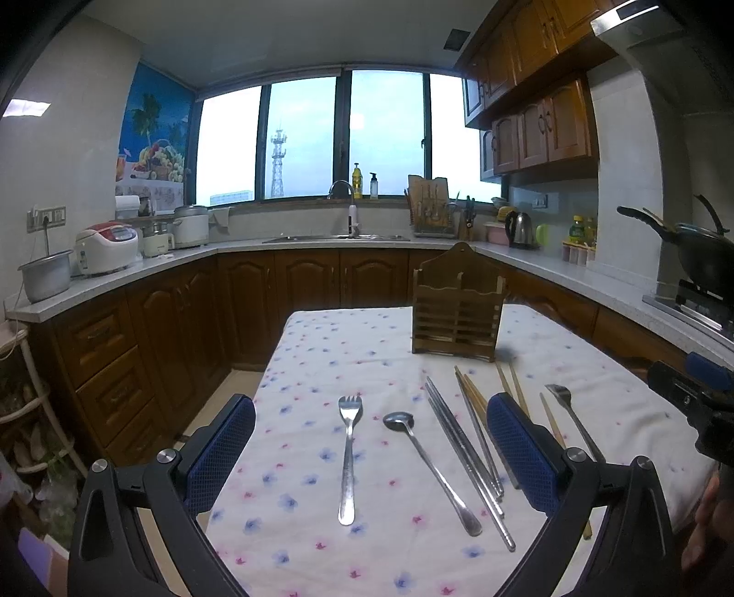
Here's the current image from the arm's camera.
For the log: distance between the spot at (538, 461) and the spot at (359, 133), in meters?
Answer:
about 2.272 meters
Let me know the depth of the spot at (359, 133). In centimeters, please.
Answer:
about 183.3 centimeters
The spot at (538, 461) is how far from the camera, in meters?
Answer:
about 0.063 meters
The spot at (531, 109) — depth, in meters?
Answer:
about 0.999 meters
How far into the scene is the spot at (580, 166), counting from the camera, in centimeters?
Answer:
about 87.9 centimeters
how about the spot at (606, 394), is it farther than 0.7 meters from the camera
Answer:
nope
